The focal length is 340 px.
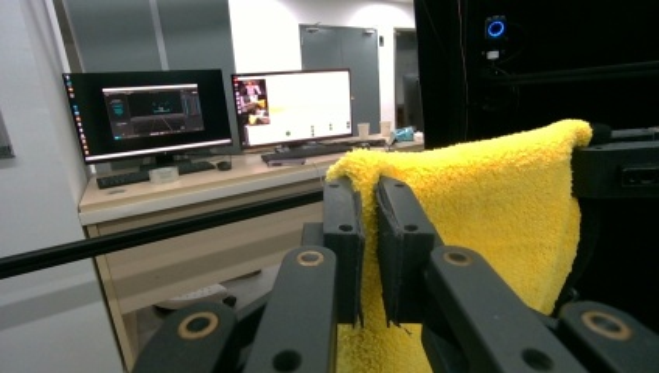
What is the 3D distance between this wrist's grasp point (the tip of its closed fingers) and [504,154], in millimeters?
62

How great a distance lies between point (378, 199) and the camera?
9.9cm

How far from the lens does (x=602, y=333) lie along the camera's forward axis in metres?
0.051

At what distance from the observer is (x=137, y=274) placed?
3.913 ft

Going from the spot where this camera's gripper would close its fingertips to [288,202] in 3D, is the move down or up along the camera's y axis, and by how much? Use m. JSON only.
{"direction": "down", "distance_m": 0.042}

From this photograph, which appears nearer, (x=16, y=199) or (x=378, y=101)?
(x=16, y=199)

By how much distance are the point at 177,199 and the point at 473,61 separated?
122.9 centimetres

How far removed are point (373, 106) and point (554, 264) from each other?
5.735 metres

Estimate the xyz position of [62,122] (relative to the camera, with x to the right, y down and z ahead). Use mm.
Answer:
(-906, -220, 1135)

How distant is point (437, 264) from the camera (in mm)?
68

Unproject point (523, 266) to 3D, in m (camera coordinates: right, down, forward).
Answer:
(0.073, 0.030, 0.127)

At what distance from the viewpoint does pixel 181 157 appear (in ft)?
5.364

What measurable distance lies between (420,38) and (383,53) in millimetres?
4591

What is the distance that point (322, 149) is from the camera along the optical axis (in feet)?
5.608

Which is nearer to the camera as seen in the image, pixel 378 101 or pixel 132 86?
pixel 132 86

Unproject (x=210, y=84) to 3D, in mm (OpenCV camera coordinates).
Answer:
(-550, -470, 1550)

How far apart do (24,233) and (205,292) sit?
2.754 feet

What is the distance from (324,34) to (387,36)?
121.8 cm

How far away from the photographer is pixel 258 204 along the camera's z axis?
1011 millimetres

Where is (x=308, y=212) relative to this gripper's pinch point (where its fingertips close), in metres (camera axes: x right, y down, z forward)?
(-0.104, 0.104, 1.376)

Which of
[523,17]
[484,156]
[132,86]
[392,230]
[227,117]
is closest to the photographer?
[392,230]

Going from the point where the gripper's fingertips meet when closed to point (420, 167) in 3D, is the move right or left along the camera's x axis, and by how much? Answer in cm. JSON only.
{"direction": "right", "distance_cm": 2.1}

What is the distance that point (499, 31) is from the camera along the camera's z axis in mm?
1290

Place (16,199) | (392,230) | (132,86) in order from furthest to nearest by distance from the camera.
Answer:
(132,86), (16,199), (392,230)

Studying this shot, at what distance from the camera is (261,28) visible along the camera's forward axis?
14.415 feet

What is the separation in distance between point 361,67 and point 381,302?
5.633m

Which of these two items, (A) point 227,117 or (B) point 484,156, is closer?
(B) point 484,156
